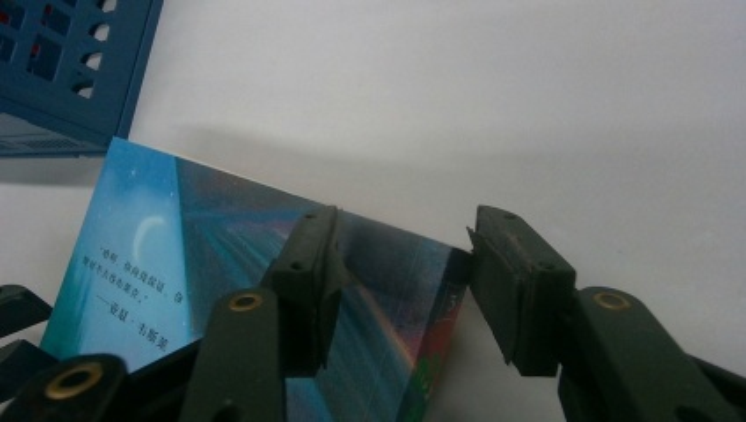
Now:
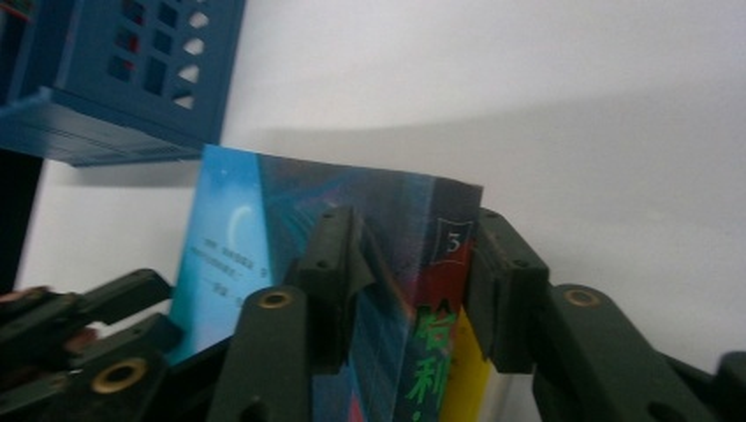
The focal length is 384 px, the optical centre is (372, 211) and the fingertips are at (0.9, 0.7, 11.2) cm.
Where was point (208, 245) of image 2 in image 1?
[106, 256]
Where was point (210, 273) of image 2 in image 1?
[106, 290]
